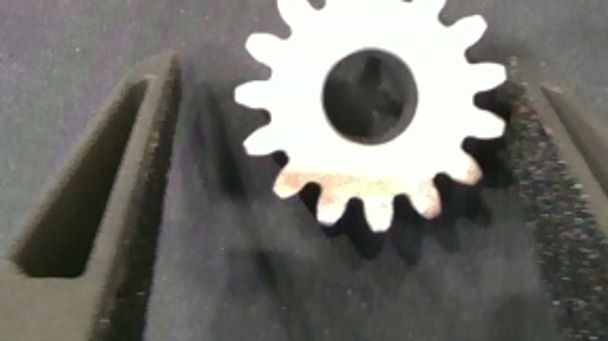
Q1. Where in the image do you see a loose planetary gear, and how far from the camera (in centimeters)? (Use 'none' if it's out of view.)
A1. (371, 98), 13.4 cm

Q2. Relative to the camera, is the point at (106, 162) nearer than the point at (570, 60)? (yes/no)
A2. yes

Q3. In this picture, how far from the camera is the point at (210, 200)? Answer in a sentence.
A3. I'd estimate 13.8 cm.

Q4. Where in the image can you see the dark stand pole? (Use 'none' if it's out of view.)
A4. none

